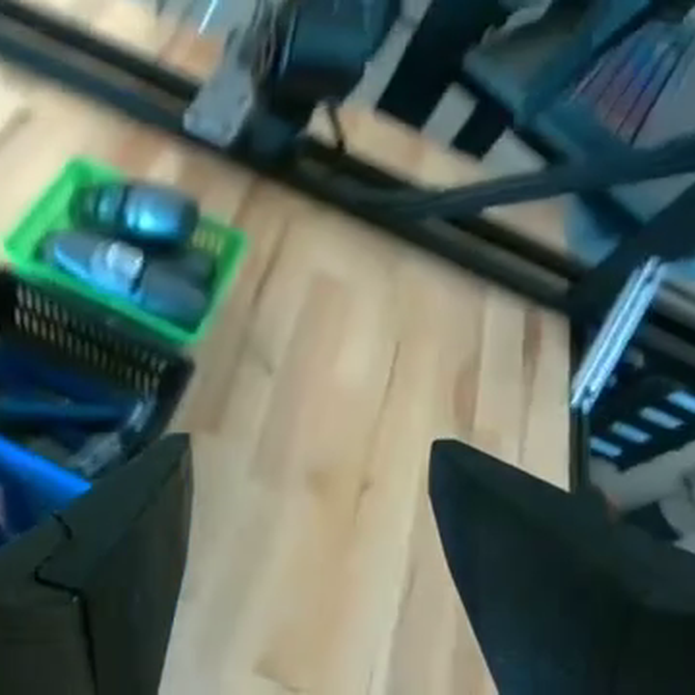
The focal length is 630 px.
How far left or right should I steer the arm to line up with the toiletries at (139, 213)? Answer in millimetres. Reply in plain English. 93 millimeters left to line up with the toiletries at (139, 213).
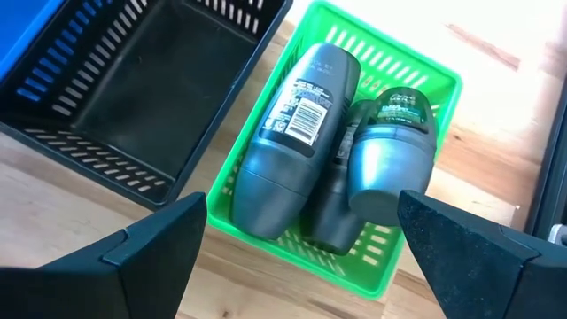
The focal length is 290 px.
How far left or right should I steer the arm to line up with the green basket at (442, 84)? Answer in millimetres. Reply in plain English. 98 millimeters right to line up with the green basket at (442, 84).
